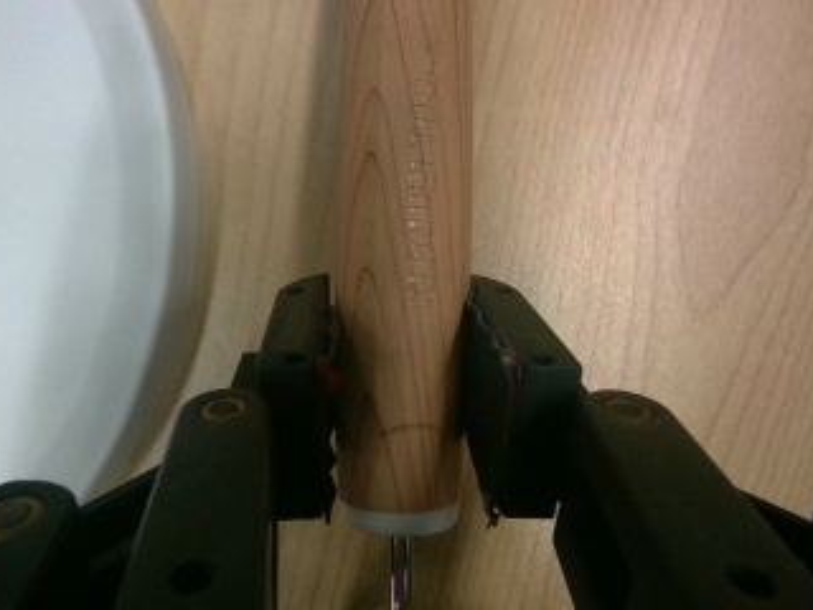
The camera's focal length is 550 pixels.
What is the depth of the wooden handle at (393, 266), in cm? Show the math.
Physical size ≈ 1.9 cm
Edges: (339, 266), (468, 268)
Size in the image = √((468 − 339)² + (268 − 266)²) = 129 px
Distance from the camera = focal length × physical size / size in the image = 550 × 1.9 / 129 = 8.1 cm
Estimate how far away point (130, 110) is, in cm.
11.1
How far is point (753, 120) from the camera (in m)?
0.107
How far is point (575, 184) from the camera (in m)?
0.111
